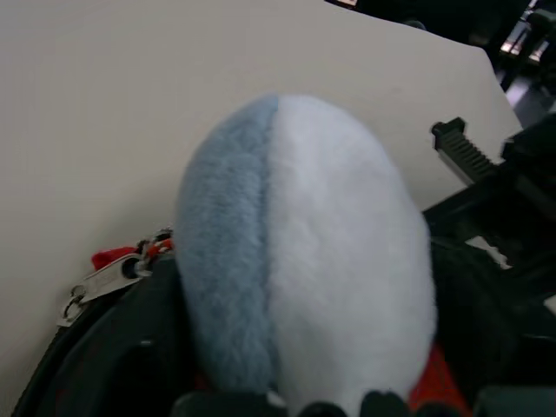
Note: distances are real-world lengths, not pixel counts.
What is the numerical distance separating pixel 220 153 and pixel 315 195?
0.021 m

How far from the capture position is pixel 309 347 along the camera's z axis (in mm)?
59

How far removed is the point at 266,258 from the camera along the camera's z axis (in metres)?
0.060

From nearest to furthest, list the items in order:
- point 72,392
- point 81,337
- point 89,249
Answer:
point 72,392 → point 81,337 → point 89,249

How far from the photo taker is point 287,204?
0.062 meters

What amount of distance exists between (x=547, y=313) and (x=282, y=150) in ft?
0.192

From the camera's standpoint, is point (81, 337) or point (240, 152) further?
point (81, 337)

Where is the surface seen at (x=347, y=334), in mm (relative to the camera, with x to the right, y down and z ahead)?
(12, 22, 60)

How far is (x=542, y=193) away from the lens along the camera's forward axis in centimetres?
10.5

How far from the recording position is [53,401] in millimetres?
62

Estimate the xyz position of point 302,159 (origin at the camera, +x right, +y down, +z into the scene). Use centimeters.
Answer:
(0.5, -1.0, 6.6)

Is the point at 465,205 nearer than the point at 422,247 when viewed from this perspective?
No

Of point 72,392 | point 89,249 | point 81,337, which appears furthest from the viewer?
point 89,249

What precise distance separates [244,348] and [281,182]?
31 millimetres

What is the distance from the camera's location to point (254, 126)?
7.0 cm

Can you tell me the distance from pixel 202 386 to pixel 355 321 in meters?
0.035

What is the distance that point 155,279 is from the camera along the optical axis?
7.2 centimetres

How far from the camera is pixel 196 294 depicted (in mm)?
65

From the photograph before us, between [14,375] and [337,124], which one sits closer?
[337,124]

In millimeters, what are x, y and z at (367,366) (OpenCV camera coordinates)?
(16, 28, 62)

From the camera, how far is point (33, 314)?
122 millimetres

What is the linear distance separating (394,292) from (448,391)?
0.030 metres
